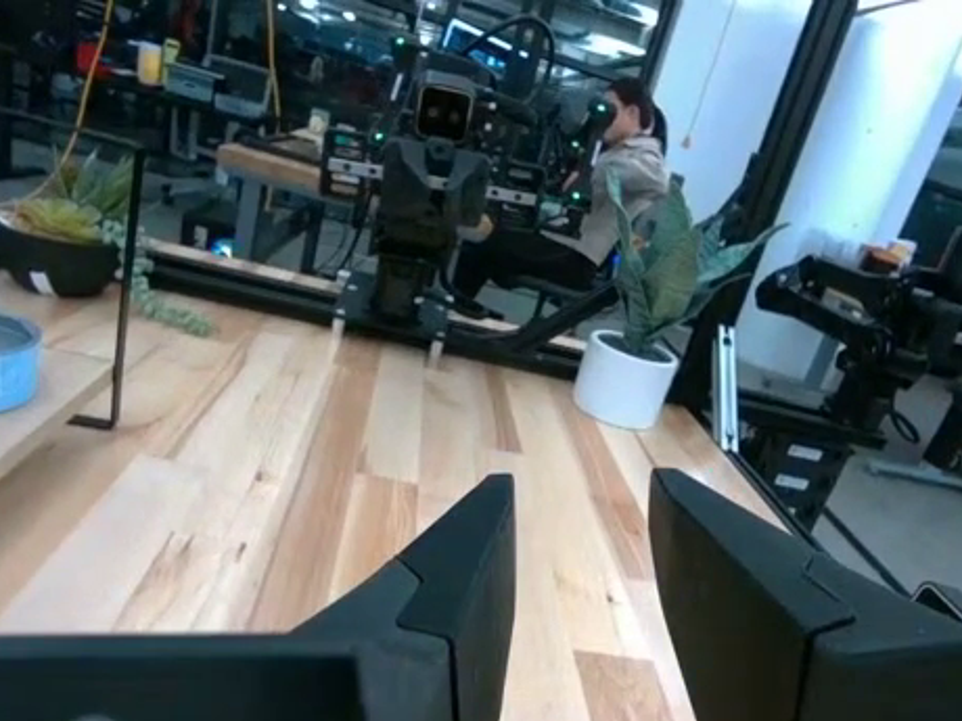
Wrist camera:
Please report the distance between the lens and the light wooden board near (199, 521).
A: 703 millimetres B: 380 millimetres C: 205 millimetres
B
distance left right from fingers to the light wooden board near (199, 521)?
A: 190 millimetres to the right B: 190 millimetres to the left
B
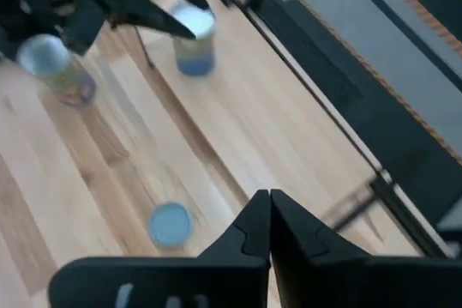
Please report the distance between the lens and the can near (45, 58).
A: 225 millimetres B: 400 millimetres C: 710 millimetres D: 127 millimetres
B
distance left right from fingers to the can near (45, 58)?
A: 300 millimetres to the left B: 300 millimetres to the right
A
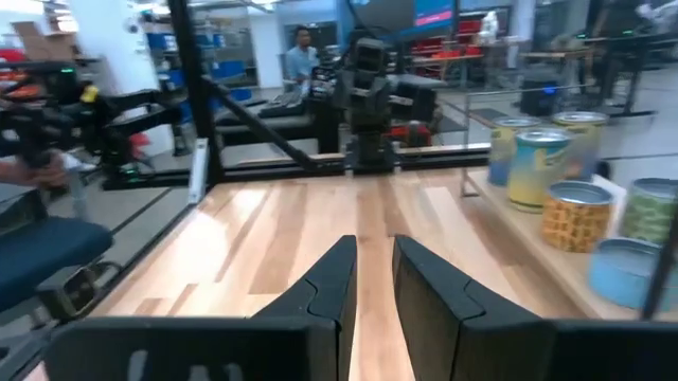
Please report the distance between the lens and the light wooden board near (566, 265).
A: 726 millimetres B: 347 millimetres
B
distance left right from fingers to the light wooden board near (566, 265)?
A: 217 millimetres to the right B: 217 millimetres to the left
A
